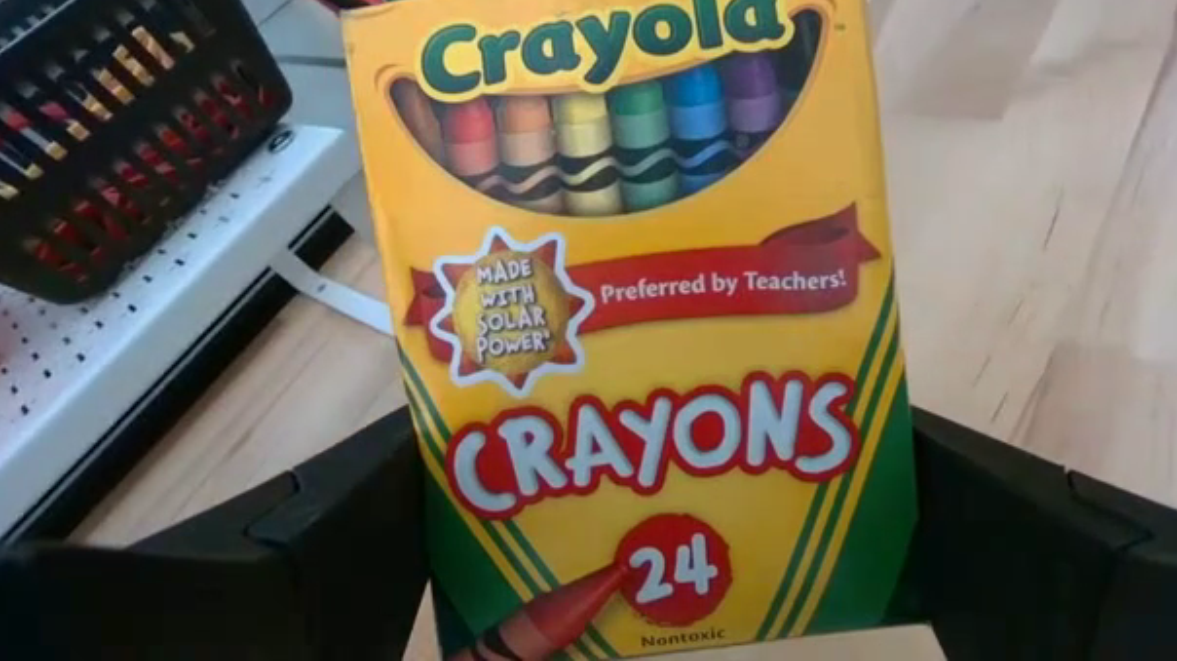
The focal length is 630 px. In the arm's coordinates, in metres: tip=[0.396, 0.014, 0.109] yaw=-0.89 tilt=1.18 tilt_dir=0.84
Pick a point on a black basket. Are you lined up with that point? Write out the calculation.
Black basket: at (135, 96)
Going straight down, the gripper lands at: (663, 425)
Offset right in the image ≈ -0.116 m
Offset up in the image ≈ 0.090 m
Image right, in the arm's axes = (cos(yaw), sin(yaw)) = (cos(-0.89), sin(-0.89)) = (0.629, -0.777)
Image up, in the arm's axes = (-sin(yaw), cos(yaw)) = (0.777, 0.629)
Move = offset right × image right + offset up × image up = -0.116 × (0.629, -0.777) + 0.090 × (0.777, 0.629) = (-0.003, 0.147) m
Goal = tip + move = (0.396, 0.014) + (-0.003, 0.147) = (0.393, 0.161) m
Length of the move = √((-0.003)² + 0.147²) = 0.147 m
Lined up (within 0.02 m)? 0.147 ≥ 0.02, so no
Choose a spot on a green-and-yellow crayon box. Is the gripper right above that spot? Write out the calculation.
Green-and-yellow crayon box: at (620, 108)
Going straight down, the gripper lands at: (663, 425)
Offset right in the image ≈ 0.011 m (measured in the arm's xy plane; from this camera angle, the point appears left of the landing spot)
Offset up in the image ≈ 0.009 m
Image right, in the arm's axes = (cos(yaw), sin(yaw)) = (cos(-0.89), sin(-0.89)) = (0.629, -0.777)
Image up, in the arm's axes = (-sin(yaw), cos(yaw)) = (0.777, 0.629)
Move = offset right × image right + offset up × image up = 0.011 × (0.629, -0.777) + 0.009 × (0.777, 0.629) = (0.014, -0.003) m
Goal = tip + move = (0.396, 0.014) + (0.014, -0.003) = (0.410, 0.011) m
Length of the move = √(0.014² + (-0.003)²) = 0.014 m
Lined up (within 0.02 m)? 0.014 < 0.02, so yes
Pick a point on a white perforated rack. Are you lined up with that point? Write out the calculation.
White perforated rack: at (82, 355)
Going straight down, the gripper lands at: (663, 425)
Offset right in the image ≈ -0.141 m
Offset up in the image ≈ 0.039 m
Image right, in the arm's axes = (cos(yaw), sin(yaw)) = (cos(-0.89), sin(-0.89)) = (0.629, -0.777)
Image up, in the arm's axes = (-sin(yaw), cos(yaw)) = (0.777, 0.629)
Move = offset right × image right + offset up × image up = -0.141 × (0.629, -0.777) + 0.039 × (0.777, 0.629) = (-0.058, 0.134) m
Goal = tip + move = (0.396, 0.014) + (-0.058, 0.134) = (0.338, 0.148) m
Length of the move = √((-0.058)² + 0.134²) = 0.146 m
Lined up (within 0.02 m)? 0.146 ≥ 0.02, so no
